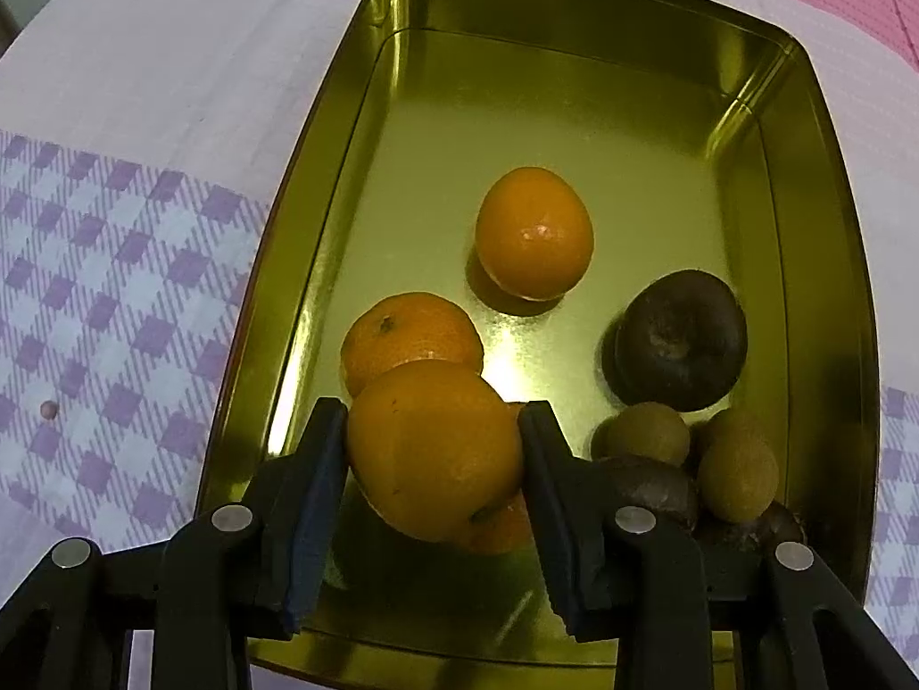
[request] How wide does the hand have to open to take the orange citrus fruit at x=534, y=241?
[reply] Around 3.8 centimetres
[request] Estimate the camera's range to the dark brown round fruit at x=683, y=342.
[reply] Around 14.7 centimetres
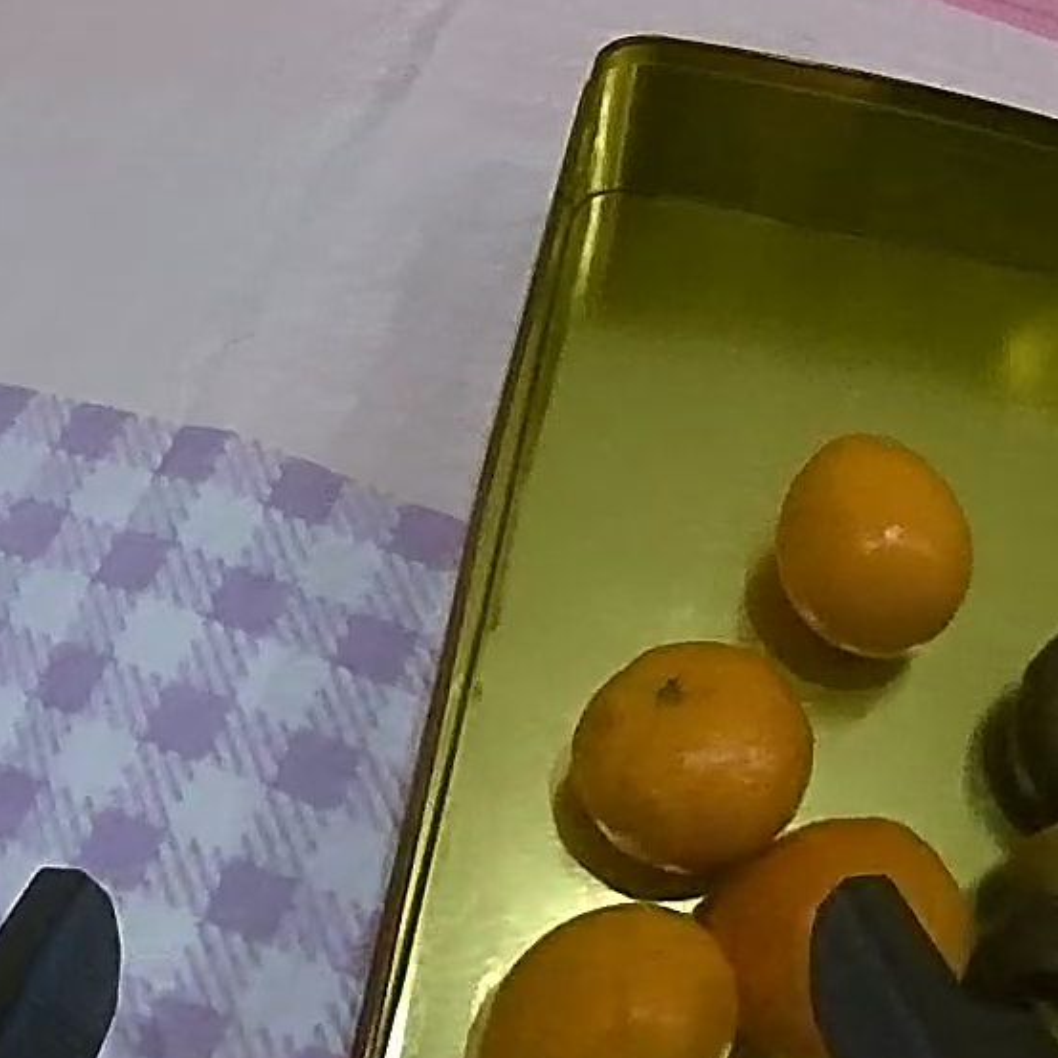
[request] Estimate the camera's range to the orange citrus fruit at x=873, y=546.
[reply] Around 19.2 centimetres
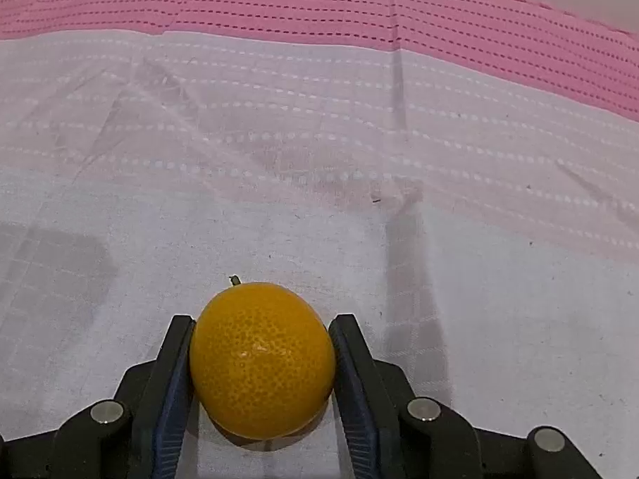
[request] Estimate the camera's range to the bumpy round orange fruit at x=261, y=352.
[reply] Around 9.2 centimetres
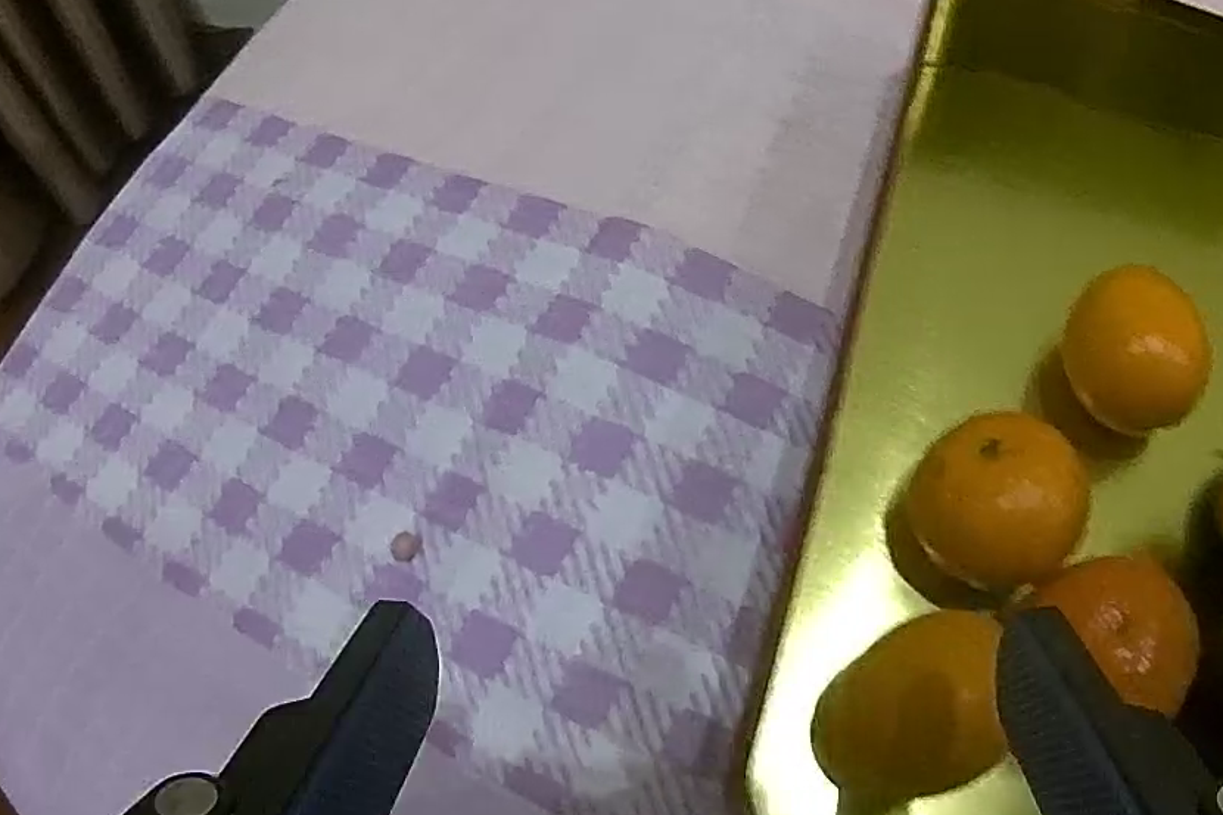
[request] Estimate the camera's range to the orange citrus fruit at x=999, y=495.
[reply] Around 17.0 centimetres
